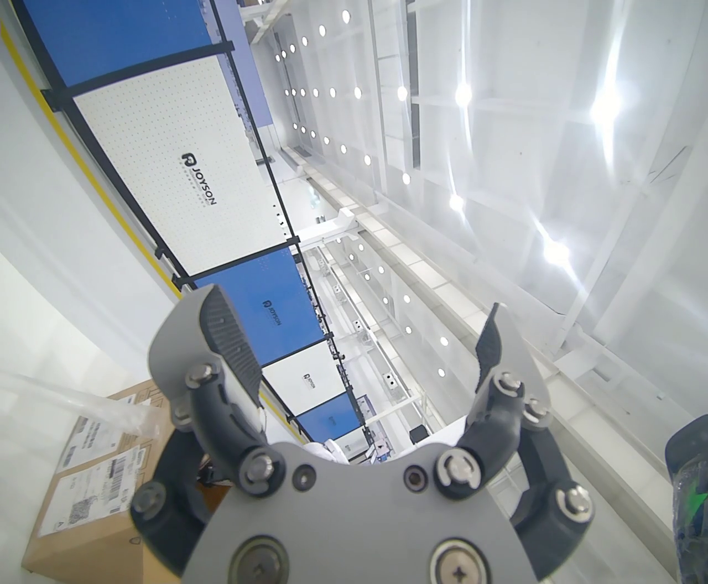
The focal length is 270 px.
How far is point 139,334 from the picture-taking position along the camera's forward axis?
1626mm

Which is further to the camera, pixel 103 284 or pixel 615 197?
pixel 615 197

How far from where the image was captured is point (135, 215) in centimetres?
199.6

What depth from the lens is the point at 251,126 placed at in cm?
199.0

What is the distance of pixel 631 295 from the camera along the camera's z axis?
504.1 cm

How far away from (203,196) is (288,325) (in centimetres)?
171.7

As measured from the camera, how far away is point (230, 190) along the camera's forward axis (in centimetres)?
217.1

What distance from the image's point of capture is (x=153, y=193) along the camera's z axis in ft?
6.46

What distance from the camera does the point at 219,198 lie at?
2173 millimetres

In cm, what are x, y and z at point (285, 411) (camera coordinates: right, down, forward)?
(-123.1, 195.1, 426.8)

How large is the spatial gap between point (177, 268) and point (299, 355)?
1.89m

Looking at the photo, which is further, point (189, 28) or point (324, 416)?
point (324, 416)

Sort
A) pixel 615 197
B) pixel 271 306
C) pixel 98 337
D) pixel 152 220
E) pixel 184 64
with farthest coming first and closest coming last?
pixel 615 197 > pixel 271 306 > pixel 152 220 > pixel 184 64 > pixel 98 337

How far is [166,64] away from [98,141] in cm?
69.4

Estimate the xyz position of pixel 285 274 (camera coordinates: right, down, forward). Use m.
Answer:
(-0.802, -0.200, 2.838)

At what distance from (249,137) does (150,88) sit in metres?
0.69

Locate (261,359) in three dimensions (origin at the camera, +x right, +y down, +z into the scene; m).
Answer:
(-1.289, 0.881, 3.431)

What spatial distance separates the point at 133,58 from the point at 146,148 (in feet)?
1.77

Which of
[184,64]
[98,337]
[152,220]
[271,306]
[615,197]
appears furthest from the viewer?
[615,197]

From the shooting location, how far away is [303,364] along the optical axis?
3.79 m

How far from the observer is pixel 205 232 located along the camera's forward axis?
2284mm

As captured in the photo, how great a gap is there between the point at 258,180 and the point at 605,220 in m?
6.48

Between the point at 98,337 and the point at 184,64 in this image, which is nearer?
the point at 98,337
